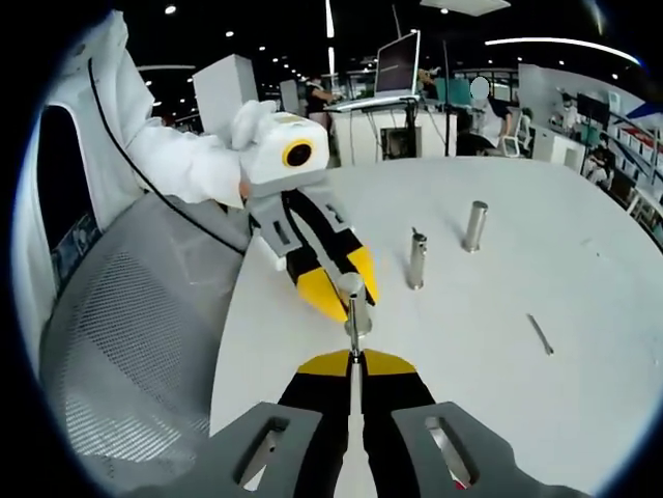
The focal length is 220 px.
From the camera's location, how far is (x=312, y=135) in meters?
0.152

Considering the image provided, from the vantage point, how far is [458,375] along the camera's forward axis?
0.470ft

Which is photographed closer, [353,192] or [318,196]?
[318,196]

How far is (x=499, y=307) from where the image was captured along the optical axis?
18.2 cm

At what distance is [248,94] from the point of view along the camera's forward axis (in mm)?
3156

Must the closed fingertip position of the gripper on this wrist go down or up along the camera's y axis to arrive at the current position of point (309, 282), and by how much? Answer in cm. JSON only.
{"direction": "up", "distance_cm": 4.1}

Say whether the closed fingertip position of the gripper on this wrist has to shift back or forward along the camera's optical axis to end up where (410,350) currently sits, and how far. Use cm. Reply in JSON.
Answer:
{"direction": "forward", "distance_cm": 4.6}

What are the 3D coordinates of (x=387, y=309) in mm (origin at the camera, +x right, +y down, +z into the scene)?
(42, 54, 207)

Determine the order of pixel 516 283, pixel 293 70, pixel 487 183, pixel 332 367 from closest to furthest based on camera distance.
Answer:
pixel 332 367, pixel 516 283, pixel 487 183, pixel 293 70

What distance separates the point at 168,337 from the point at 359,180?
0.453m

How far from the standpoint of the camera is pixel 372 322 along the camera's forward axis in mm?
199

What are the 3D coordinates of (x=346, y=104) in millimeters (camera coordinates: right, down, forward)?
(4, -427, 523)

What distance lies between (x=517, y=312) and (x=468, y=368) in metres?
0.087

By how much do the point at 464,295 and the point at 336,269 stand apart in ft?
0.489

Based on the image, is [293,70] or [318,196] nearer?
[318,196]

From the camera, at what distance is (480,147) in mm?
1789

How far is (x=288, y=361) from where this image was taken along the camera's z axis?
177 millimetres

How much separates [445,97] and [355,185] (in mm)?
1646

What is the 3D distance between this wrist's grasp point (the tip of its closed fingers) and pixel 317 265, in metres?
0.072

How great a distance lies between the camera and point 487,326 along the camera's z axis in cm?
17.0

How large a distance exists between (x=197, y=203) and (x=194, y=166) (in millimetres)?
86

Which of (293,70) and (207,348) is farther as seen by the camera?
(293,70)

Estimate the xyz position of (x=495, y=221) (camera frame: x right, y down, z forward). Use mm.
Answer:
(243, -52, 292)

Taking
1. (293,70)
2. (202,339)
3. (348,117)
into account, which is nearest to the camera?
(202,339)

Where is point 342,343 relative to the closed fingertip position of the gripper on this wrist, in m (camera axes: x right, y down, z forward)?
(-0.007, 0.019, 0.060)

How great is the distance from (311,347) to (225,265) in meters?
0.194

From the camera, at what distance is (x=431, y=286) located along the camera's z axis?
0.721 feet
